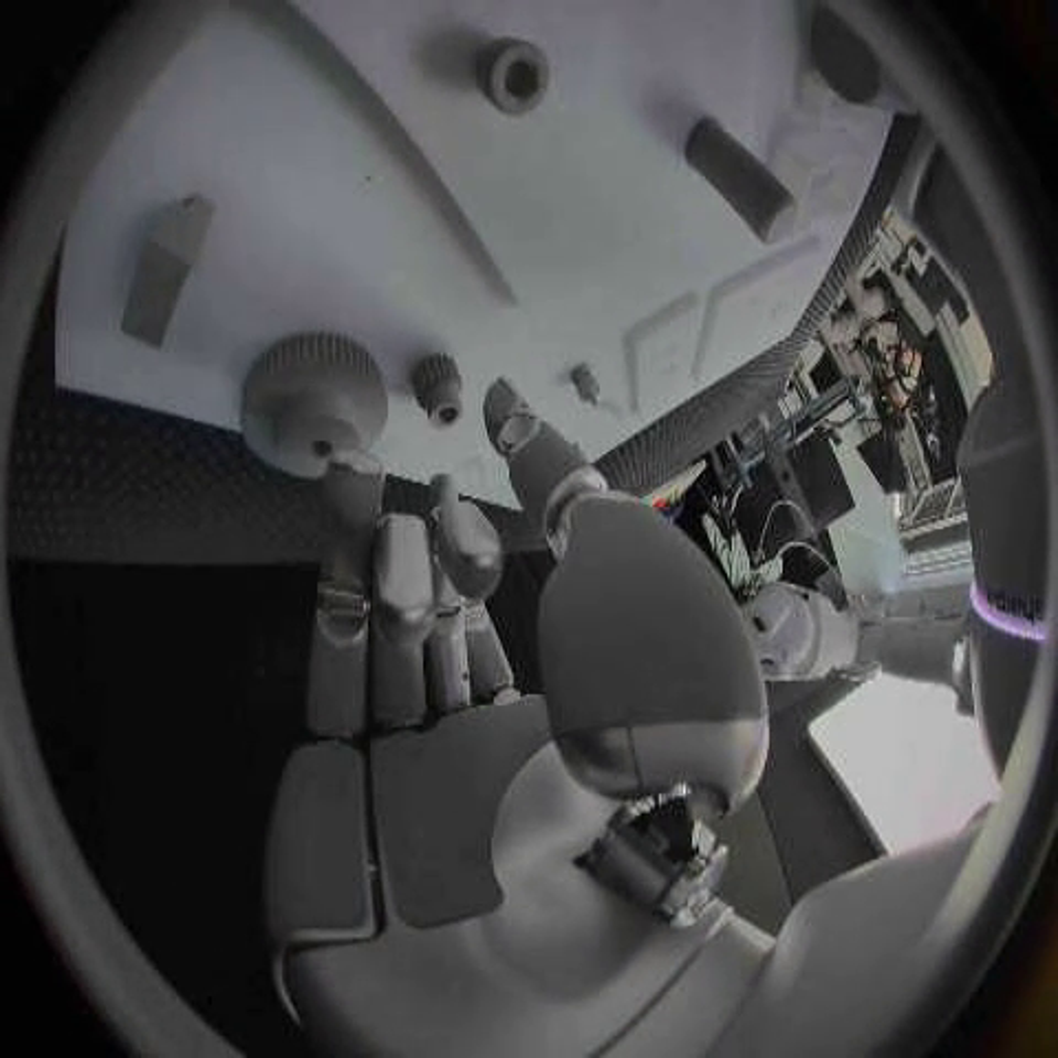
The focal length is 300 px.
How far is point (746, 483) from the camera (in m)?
0.98
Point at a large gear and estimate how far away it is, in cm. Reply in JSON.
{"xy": [316, 395], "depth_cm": 8.5}
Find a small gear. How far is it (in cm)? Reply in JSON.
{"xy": [437, 386], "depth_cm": 11.5}
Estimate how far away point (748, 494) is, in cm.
109.8
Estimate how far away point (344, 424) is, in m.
0.10
